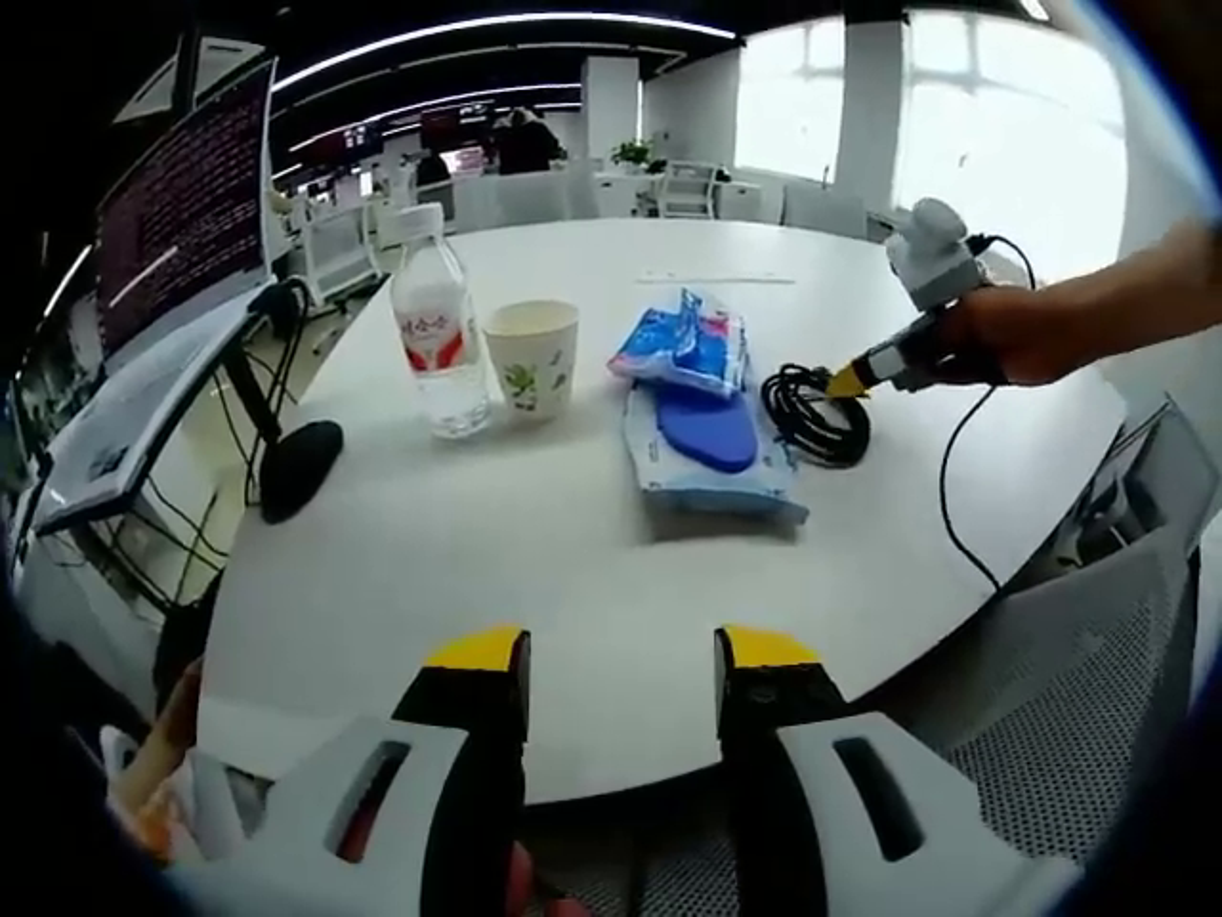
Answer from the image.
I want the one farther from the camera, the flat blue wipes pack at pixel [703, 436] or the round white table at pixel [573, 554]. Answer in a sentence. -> Between the flat blue wipes pack at pixel [703, 436] and the round white table, the more distant from the lens is the flat blue wipes pack.
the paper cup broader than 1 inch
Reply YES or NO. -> YES
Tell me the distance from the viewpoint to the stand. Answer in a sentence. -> The camera sees the stand at a depth of 9.5 inches.
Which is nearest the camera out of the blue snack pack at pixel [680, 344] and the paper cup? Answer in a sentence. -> Comparing how far the blue snack pack at pixel [680, 344] and the paper cup are from the camera, the nearer is the paper cup.
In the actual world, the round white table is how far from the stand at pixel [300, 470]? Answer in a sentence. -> Measured point to point, the round white table and the stand are 9.0 inches apart.
